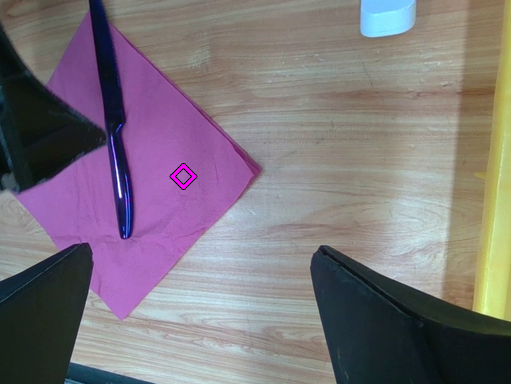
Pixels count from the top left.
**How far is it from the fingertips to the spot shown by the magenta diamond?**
16.9 cm

